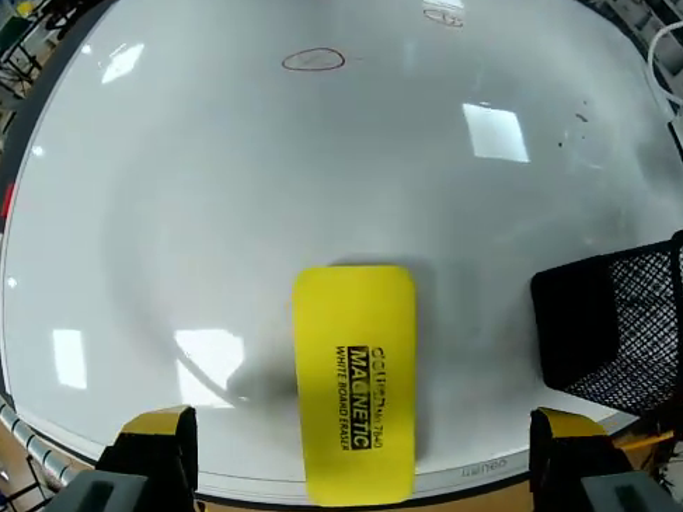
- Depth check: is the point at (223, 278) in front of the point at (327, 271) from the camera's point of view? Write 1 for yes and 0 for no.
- 0
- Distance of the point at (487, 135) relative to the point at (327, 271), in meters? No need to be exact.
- 0.13 m
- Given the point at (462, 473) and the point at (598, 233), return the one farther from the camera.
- the point at (598, 233)
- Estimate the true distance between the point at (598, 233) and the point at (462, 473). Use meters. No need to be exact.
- 0.18 m
